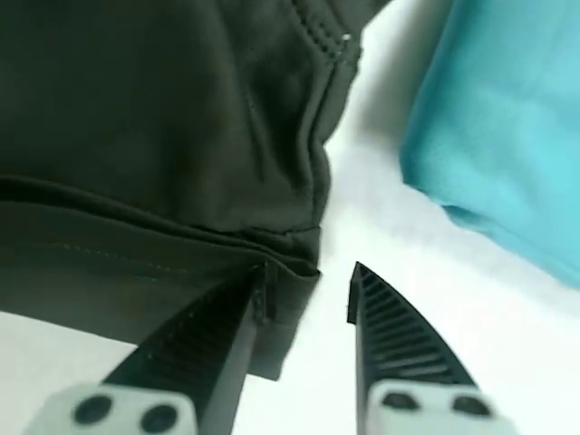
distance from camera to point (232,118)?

Close to 11.2 centimeters.

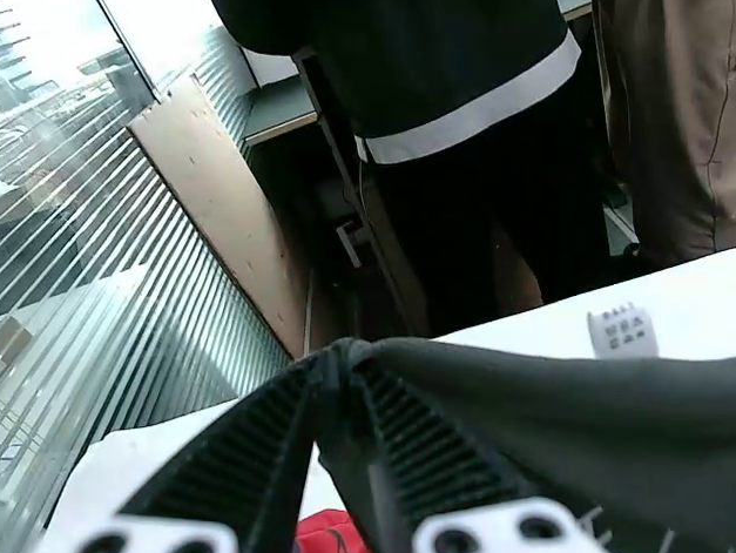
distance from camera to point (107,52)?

Close to 138.6 centimeters.

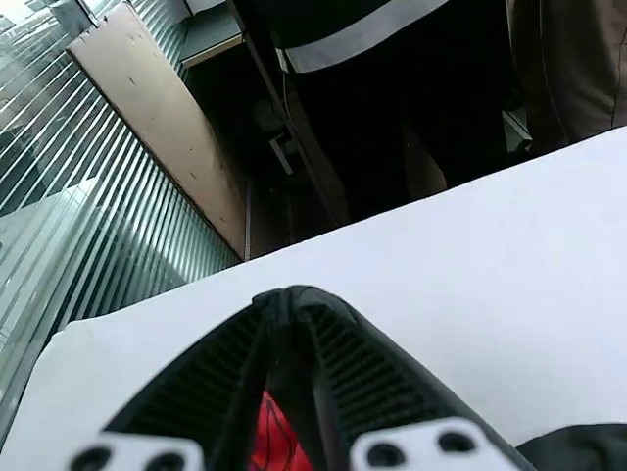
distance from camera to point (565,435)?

Close to 32.0 centimeters.

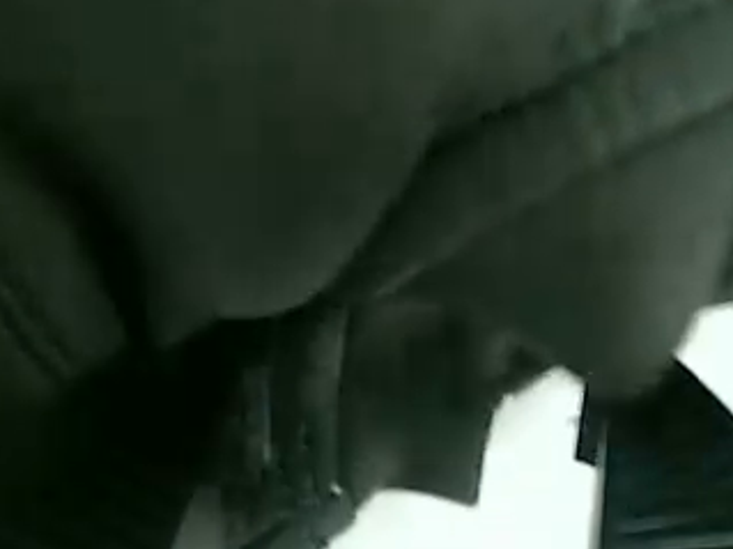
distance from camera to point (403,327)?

Close to 12.3 centimeters.

